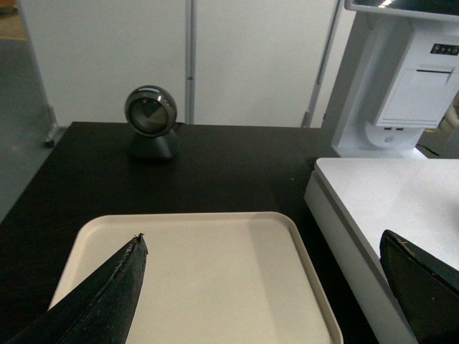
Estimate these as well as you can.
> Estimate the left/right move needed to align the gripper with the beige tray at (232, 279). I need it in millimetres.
14 millimetres to the left
